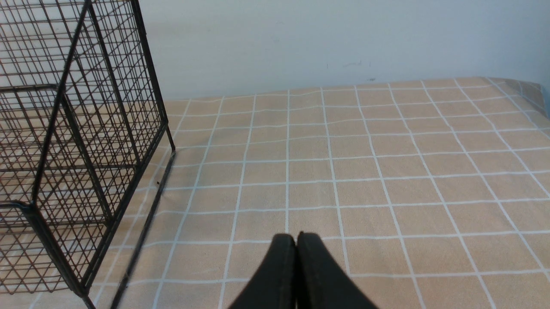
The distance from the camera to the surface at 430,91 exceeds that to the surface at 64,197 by 193 mm.
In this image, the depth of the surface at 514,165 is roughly 476 mm.
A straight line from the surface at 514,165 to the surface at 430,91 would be 219 mm long.
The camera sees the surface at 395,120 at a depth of 583 mm.
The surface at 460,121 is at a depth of 567 mm.
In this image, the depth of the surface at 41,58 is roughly 638 mm.
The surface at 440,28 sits 654 mm from the camera.
